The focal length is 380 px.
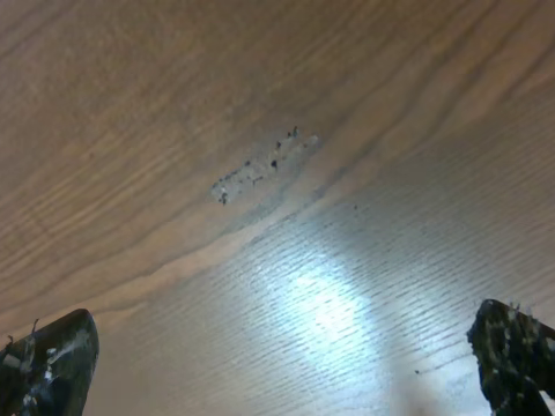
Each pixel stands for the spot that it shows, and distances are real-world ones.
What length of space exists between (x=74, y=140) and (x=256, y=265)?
153 mm

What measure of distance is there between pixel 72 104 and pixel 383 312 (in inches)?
10.41

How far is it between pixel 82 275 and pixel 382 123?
0.248 meters

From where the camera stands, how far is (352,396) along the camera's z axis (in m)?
0.312

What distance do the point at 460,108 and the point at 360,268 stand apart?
0.126m

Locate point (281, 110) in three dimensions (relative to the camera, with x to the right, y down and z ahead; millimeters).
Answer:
(3, -62, 239)

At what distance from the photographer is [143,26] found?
0.227 metres

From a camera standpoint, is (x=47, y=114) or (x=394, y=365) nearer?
(x=47, y=114)

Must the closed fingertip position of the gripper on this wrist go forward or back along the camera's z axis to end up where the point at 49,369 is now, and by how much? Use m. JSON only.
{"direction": "back", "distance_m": 0.019}

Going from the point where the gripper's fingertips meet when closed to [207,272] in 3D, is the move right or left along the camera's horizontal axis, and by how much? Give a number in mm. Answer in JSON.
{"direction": "left", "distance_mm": 52}

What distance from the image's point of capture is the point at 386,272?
0.273 m

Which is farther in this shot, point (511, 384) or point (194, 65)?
point (194, 65)

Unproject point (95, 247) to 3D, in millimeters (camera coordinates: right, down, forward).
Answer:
(-137, 30, 281)

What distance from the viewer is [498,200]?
0.822 ft

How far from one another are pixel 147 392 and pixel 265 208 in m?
0.202

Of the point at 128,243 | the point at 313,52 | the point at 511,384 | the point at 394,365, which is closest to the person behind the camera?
the point at 511,384

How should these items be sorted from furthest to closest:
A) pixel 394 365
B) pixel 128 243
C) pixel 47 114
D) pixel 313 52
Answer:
pixel 394 365, pixel 128 243, pixel 47 114, pixel 313 52

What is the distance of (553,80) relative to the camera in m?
0.224

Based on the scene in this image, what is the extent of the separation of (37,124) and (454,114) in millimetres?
275

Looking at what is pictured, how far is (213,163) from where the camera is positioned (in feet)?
0.832

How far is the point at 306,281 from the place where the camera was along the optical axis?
0.915ft

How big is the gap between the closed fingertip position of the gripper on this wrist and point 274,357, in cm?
22.6

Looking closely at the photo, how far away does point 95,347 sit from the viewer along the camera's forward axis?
0.316 ft

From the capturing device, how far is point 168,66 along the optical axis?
23.4 cm

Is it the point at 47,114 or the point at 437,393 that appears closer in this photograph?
the point at 47,114

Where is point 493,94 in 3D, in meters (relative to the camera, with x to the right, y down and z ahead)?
(0.132, -0.070, 0.229)

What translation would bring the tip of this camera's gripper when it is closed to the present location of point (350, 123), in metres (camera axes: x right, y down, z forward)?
(0.048, -0.089, 0.144)
